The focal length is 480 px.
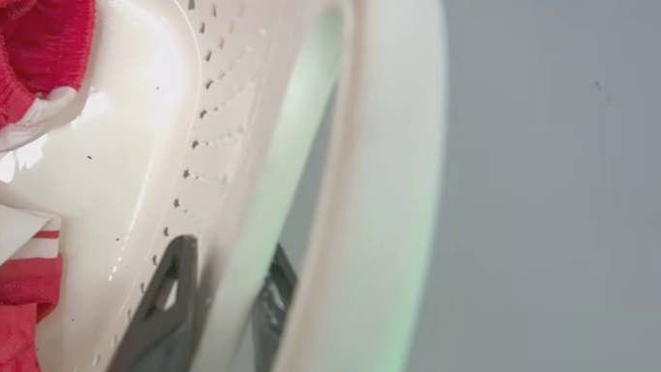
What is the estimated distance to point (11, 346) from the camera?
0.530ft

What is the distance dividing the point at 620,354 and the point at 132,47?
0.385 meters

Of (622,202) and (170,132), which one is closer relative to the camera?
(170,132)

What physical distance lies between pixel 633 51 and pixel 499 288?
20.2 centimetres

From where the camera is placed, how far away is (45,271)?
0.188 m

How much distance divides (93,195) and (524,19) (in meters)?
0.319

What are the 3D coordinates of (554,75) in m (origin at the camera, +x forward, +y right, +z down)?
(0.387, 0.152, -0.076)

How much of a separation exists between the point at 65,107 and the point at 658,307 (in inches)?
16.57

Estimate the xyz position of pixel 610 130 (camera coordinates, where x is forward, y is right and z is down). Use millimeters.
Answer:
(399, 195, -38)

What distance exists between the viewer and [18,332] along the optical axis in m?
0.165

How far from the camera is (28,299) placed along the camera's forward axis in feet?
0.598

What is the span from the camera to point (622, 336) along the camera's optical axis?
38.6 centimetres

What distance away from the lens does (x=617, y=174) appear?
1.306 ft

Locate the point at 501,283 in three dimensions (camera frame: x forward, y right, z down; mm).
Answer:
(358, 112, 67)

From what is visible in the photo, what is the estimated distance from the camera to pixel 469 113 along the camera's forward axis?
1.187 ft

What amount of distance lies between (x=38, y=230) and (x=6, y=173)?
3.2 cm

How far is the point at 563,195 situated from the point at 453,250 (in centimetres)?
9.4

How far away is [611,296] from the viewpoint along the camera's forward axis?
388 millimetres

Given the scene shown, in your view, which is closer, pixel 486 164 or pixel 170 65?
pixel 170 65

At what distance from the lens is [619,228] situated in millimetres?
395

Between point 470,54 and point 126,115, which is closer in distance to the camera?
point 126,115
